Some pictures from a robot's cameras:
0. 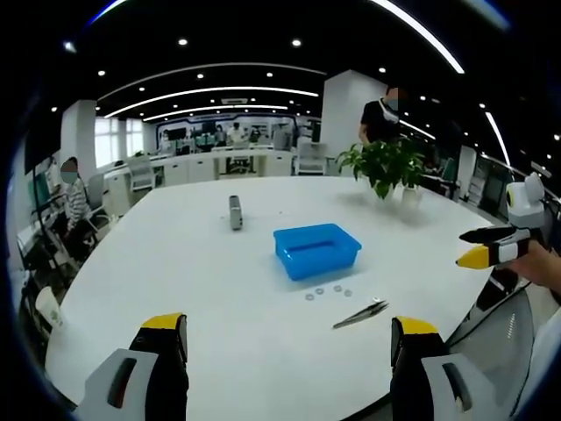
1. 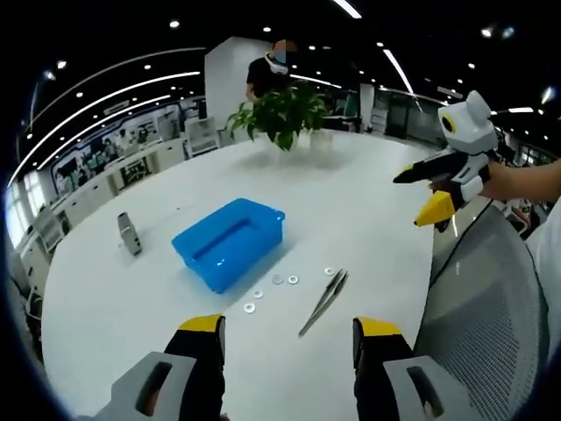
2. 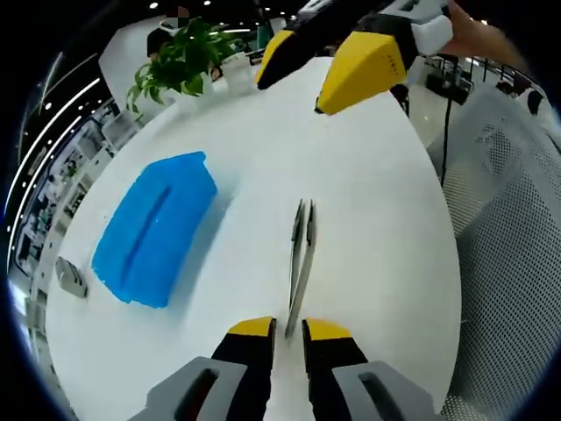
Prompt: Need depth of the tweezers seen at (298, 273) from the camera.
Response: 5.6 in

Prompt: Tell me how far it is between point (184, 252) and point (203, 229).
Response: 1.3 in

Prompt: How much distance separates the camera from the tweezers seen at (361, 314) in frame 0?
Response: 11.1 in

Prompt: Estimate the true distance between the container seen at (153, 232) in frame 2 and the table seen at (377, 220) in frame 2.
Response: 10.2 in

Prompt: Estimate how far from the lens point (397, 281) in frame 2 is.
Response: 4.9 in

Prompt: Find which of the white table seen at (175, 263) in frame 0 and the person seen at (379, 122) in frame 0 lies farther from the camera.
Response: the person

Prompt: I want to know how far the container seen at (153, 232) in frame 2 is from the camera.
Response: 7.6 in

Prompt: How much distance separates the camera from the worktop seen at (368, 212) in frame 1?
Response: 16.1 in

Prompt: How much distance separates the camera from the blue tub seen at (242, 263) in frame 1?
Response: 10.3 in

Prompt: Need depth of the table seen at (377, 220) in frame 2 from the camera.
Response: 6.1 in

